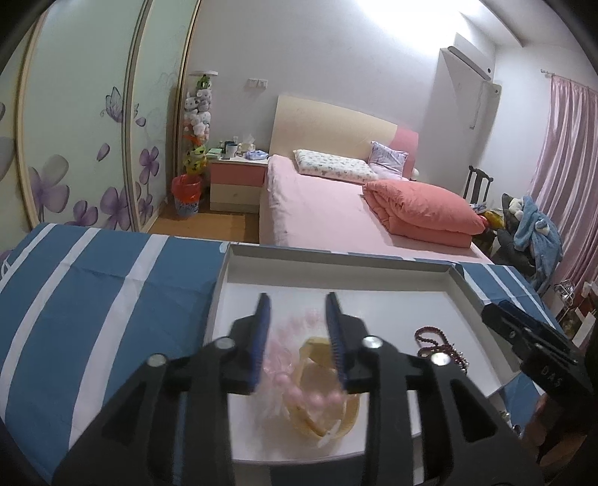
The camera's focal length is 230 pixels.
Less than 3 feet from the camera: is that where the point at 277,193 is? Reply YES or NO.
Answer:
NO.
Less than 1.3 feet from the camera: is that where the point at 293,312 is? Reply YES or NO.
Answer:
YES.
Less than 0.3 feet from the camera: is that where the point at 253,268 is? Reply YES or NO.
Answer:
NO.
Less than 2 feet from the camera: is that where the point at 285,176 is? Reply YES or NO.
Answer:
NO.
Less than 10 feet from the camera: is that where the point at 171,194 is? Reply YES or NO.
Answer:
YES.
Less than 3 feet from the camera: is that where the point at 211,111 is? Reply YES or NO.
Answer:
NO.
